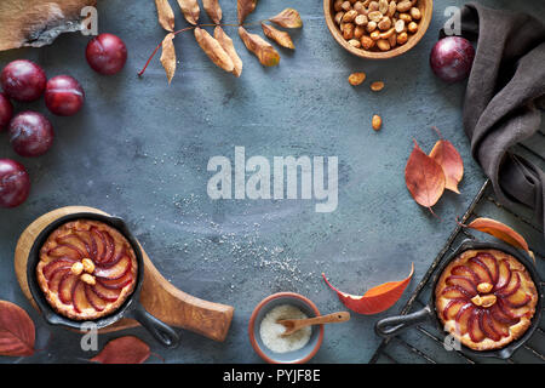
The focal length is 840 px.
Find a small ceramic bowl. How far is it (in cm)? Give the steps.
Location: (287, 355)
Edge pixels: (264, 298), (307, 360)
Size in pixels = sqrt((307 - 264)^2 + (360 - 298)^2) = 75 px
Physical size: about 8.6 cm
Distance from the camera = focal length * physical size / size in pixels = 840 * 8.6 / 75 = 96.3 cm
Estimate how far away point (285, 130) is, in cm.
101.0
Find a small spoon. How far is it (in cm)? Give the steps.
Location: (311, 321)
Edge pixels: (277, 323), (349, 315)
Size in pixels = sqrt((349 - 277)^2 + (323 - 315)^2) = 72 px
Physical size: about 8.2 cm
Distance from the camera = focal length * physical size / size in pixels = 840 * 8.2 / 72 = 95.7 cm
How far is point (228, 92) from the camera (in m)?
1.010
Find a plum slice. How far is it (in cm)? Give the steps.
Location: (114, 269)
Edge pixels: (96, 275), (131, 263)
Size in pixels = sqrt((131 - 96)^2 + (275 - 263)^2) = 37 px
Physical size: about 4.2 cm
Distance from the camera = focal length * physical size / size in pixels = 840 * 4.2 / 37 = 95.4 cm
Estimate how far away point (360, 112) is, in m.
1.009
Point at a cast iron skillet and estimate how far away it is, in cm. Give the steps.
Location: (121, 311)
Edge pixels: (35, 240), (178, 341)
Size in pixels = sqrt((178 - 35)^2 + (341 - 240)^2) = 175 px
Physical size: about 19.5 cm
Distance from the camera = focal length * physical size / size in pixels = 840 * 19.5 / 175 = 93.6 cm
